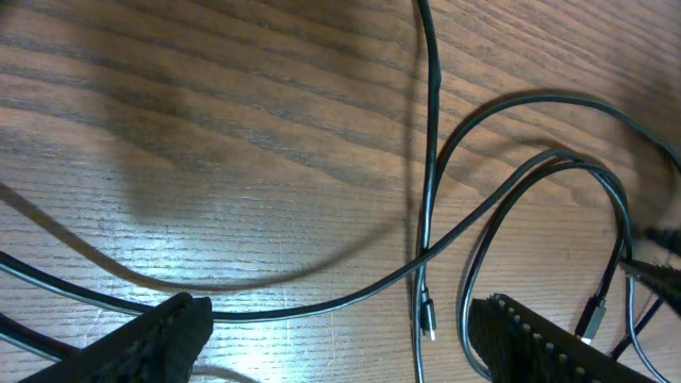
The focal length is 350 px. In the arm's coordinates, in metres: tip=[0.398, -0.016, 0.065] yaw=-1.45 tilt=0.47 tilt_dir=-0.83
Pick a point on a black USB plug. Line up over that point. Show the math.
Black USB plug: at (594, 310)
Going straight down, the gripper lands at: (281, 235)
Error right in the picture ≈ 0.241 m
Error up in the picture ≈ -0.087 m
Picture right, in the arm's axes = (cos(yaw), sin(yaw)) = (cos(-1.45), sin(-1.45)) = (0.121, -0.993)
Picture up, in the arm's axes = (-sin(yaw), cos(yaw)) = (0.993, 0.121)
Move = error right × picture right + error up × picture up = 0.241 × (0.121, -0.993) + (-0.087) × (0.993, 0.121) = (-0.057, -0.250) m
New position = tip + move = (0.398, -0.016) + (-0.057, -0.250) = (0.341, -0.266) m
Distance to move = √((-0.057)² + (-0.250)²) = 0.256 m
Lined up before moving (within 0.02 m)? 0.256 ≥ 0.02, so no
